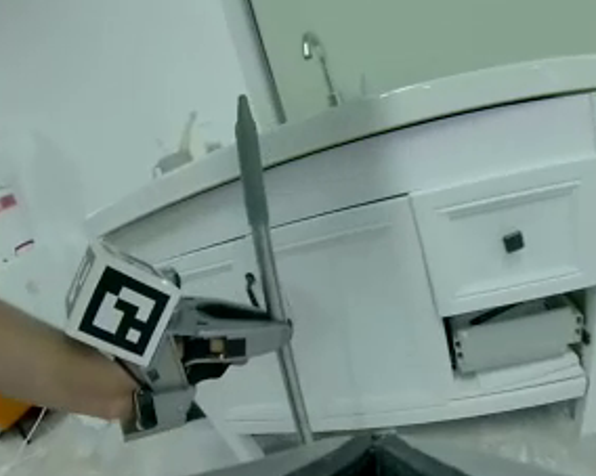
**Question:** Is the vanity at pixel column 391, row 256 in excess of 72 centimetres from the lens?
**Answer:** No

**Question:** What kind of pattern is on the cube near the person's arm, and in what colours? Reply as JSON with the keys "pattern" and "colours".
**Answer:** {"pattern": "square fiducial marker", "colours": ["black", "white"]}

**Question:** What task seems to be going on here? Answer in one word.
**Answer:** Gripping

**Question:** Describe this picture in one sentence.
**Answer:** A hand-held gripper with a black and white marker cube on it holds a long grey pole in front of a white cabinet with a countertop and a faucet.

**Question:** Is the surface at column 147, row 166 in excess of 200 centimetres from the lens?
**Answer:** No

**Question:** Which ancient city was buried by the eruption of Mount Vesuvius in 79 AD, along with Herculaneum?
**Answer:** Pompeii

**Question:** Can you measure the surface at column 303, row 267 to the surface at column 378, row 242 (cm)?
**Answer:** 14.0 centimetres

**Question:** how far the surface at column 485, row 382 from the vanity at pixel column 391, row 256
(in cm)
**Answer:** 35.5 centimetres

